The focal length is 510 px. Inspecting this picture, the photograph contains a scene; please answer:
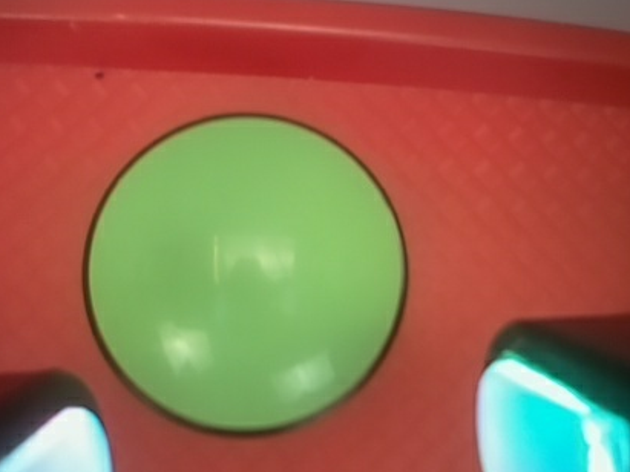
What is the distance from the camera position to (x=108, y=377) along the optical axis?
14.2 cm

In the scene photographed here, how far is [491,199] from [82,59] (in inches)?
5.21

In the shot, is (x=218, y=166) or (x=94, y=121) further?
(x=94, y=121)

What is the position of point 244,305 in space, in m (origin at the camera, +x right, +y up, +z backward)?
(-0.016, -0.016, -0.115)

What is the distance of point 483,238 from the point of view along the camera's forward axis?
0.156 m

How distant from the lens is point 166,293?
11.3 cm

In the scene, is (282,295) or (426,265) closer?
(282,295)

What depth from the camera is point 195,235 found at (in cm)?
11.5

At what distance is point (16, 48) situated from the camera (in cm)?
14.2

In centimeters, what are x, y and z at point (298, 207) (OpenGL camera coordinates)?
(-0.4, 0.7, -11.9)

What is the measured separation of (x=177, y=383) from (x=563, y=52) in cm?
14.2

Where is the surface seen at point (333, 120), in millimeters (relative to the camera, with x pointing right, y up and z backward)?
(6, 36, -155)

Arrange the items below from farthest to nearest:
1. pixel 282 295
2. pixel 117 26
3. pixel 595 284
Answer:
1. pixel 595 284
2. pixel 117 26
3. pixel 282 295

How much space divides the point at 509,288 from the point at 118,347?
0.113 meters

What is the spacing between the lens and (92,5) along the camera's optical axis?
136 millimetres

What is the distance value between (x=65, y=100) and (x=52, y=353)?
75mm

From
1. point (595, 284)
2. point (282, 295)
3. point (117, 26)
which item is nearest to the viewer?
point (282, 295)

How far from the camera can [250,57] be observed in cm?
14.8

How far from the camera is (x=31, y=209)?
0.143 m

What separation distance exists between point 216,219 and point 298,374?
40 millimetres

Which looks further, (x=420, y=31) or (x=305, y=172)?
(x=420, y=31)

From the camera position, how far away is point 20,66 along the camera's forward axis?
14.7 centimetres

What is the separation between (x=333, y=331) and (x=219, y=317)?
26 mm
